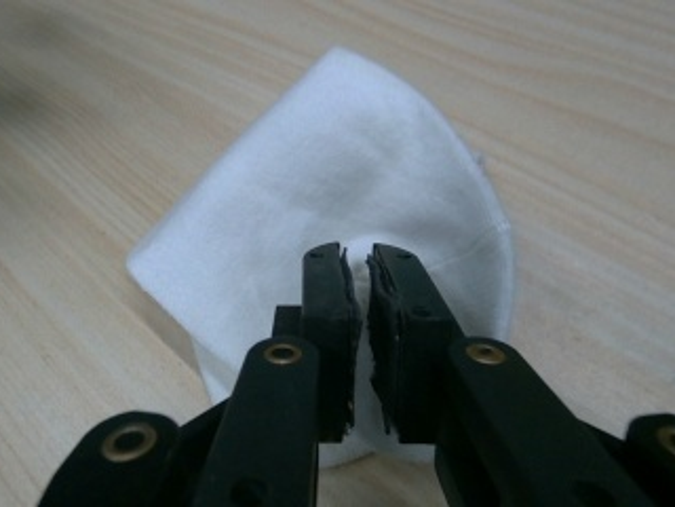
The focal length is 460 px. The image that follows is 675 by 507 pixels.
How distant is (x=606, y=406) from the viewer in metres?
0.106

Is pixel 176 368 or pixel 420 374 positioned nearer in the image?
pixel 420 374

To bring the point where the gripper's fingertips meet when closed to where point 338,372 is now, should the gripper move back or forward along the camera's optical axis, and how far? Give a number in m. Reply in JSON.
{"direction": "back", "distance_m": 0.040}

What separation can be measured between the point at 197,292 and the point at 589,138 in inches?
4.75

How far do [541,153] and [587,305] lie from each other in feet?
0.157

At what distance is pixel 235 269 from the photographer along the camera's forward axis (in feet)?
0.315

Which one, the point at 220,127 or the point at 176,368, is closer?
the point at 176,368

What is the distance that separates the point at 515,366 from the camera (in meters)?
0.066

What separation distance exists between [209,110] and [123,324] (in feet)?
0.259

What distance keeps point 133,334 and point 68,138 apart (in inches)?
3.32

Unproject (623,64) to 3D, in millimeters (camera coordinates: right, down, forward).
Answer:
(92, -61, 151)

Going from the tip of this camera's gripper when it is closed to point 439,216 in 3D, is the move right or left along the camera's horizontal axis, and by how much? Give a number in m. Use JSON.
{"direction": "right", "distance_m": 0.018}

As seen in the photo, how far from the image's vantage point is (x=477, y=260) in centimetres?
9.8

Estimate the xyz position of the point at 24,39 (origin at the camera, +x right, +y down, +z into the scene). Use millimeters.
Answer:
(-135, -92, 190)

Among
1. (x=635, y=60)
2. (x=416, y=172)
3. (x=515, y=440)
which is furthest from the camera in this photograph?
(x=635, y=60)

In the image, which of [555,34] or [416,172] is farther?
[555,34]

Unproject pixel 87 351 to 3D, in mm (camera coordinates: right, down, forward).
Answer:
(-68, 27, 121)

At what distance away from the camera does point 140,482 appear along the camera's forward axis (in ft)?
0.161

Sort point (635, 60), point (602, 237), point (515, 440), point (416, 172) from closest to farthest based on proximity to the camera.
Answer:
point (515, 440) → point (416, 172) → point (602, 237) → point (635, 60)

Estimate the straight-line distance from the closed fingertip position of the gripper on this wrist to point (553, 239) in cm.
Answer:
5.7

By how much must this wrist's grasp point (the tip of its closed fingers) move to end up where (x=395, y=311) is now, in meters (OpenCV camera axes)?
(0.006, 0.003, -0.038)

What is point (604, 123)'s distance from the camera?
0.463 ft

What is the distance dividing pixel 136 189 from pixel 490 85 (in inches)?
4.74

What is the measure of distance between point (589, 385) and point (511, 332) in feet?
0.073

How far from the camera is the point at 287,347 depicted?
6.8 centimetres

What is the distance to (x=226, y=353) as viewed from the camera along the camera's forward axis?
95mm

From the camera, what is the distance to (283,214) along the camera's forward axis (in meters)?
0.100
